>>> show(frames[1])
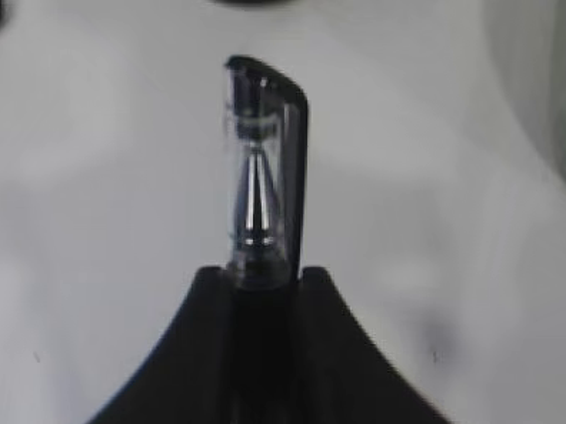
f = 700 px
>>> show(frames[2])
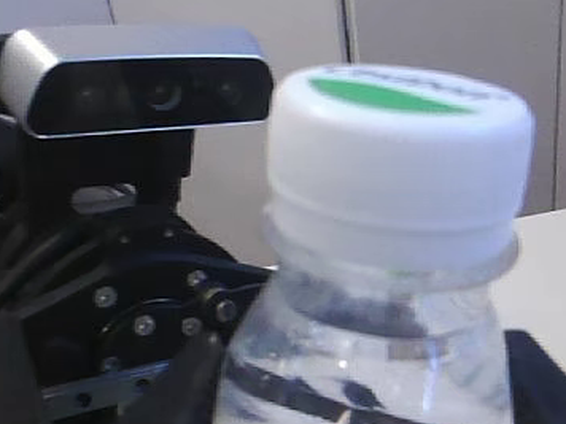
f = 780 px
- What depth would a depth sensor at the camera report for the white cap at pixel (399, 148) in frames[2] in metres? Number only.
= 0.084
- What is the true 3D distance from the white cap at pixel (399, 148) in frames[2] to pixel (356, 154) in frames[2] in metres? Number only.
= 0.005
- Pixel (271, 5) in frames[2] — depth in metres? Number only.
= 1.486
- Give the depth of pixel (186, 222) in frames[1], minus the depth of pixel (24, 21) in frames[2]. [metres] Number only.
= -1.152
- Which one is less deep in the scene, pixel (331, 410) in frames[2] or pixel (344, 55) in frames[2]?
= pixel (331, 410) in frames[2]
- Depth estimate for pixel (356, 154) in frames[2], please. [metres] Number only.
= 0.086
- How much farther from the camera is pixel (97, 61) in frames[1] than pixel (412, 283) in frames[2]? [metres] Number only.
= 0.174
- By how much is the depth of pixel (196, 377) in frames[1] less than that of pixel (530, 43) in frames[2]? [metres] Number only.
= 1.599
